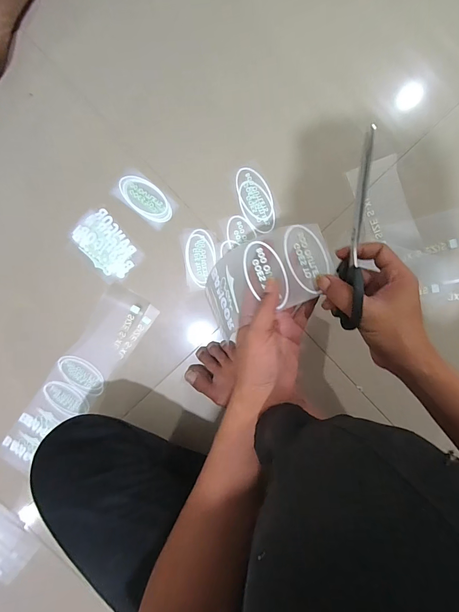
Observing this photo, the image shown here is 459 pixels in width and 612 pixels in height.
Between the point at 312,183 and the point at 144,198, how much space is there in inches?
10.08

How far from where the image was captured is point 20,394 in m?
0.555

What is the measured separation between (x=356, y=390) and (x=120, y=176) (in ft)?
1.642

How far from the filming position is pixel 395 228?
19.41 inches

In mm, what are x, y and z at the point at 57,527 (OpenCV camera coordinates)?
(-214, 276, 410)

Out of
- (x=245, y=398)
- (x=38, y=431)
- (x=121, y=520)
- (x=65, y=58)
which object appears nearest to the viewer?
(x=245, y=398)

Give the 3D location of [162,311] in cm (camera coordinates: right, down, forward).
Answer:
(-10.9, 0.8, 53.2)

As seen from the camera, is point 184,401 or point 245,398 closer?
point 245,398

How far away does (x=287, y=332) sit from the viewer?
0.401 m

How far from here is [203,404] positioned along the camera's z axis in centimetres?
53.5

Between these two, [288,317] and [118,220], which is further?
[118,220]

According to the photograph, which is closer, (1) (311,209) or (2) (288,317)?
(2) (288,317)

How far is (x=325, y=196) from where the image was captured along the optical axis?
0.496 meters

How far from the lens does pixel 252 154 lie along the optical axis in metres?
0.490

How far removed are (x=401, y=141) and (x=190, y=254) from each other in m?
0.345

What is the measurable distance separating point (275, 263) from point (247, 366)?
0.402 ft

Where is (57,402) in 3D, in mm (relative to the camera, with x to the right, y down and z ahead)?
(-290, 164, 555)

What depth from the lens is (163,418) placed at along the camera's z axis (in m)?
0.559

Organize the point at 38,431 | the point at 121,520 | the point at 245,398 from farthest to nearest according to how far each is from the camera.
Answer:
the point at 38,431 > the point at 121,520 > the point at 245,398

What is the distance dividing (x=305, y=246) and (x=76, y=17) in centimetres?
49.5

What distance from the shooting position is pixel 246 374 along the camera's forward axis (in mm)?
361

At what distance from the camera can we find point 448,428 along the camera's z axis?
13.89 inches

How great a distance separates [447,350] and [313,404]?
223mm
